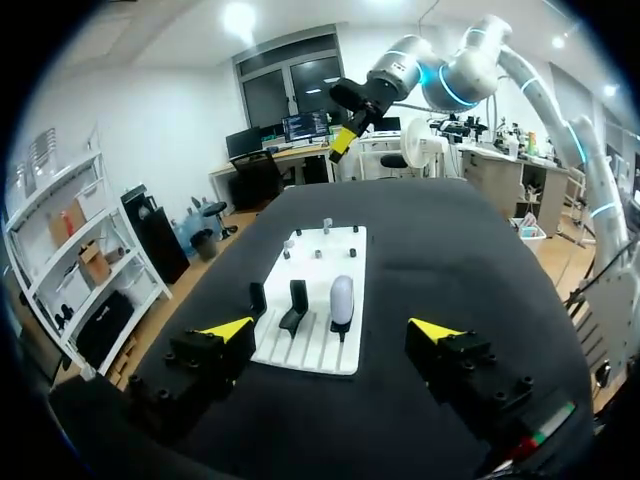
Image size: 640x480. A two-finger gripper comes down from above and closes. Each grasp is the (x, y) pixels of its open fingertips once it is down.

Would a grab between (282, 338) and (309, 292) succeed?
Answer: Yes

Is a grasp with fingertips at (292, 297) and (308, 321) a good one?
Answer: No

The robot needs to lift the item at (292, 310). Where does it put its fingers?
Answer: [[282, 307], [318, 309]]

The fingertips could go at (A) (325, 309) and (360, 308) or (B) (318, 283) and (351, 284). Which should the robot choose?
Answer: A

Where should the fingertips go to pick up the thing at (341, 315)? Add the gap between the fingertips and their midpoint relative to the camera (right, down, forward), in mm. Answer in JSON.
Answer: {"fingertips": [[323, 308], [362, 310]], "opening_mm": 43, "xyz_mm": [14, 71, 223]}

